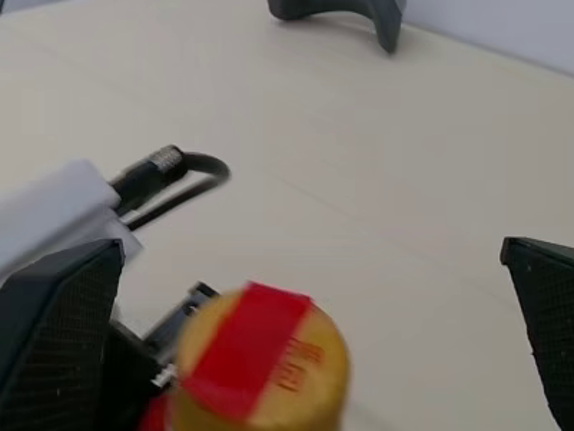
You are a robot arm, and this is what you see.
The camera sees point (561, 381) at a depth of 9 cm.
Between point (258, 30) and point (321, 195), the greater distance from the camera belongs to point (258, 30).
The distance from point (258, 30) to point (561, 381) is 62 cm.
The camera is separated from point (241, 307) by 10 cm.
